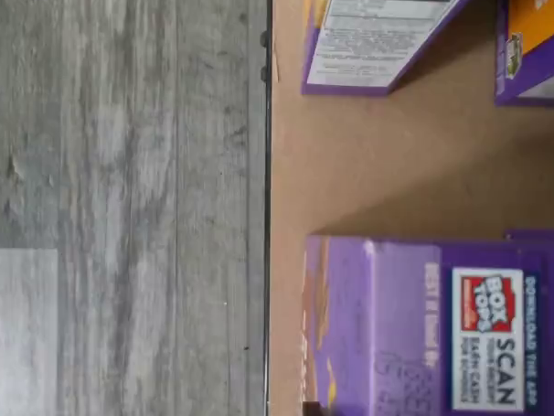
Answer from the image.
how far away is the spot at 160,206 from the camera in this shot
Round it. About 37 cm.
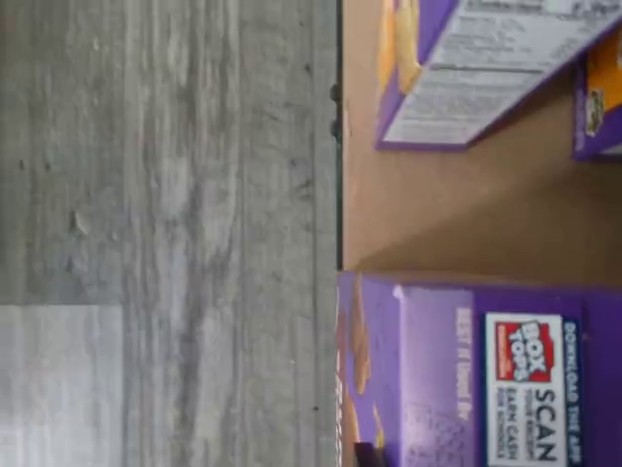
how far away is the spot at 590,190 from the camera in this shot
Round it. About 31 cm.
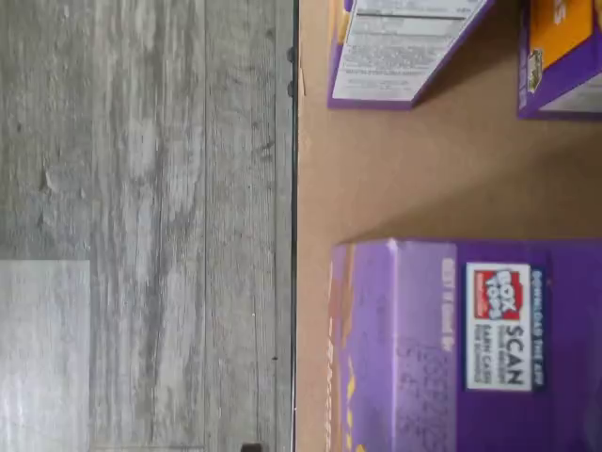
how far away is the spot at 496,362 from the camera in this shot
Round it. About 11 cm.
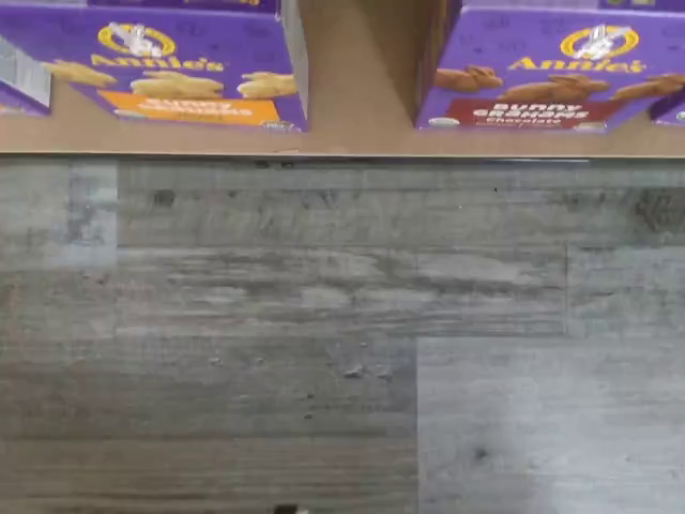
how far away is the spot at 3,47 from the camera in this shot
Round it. About 40 cm.
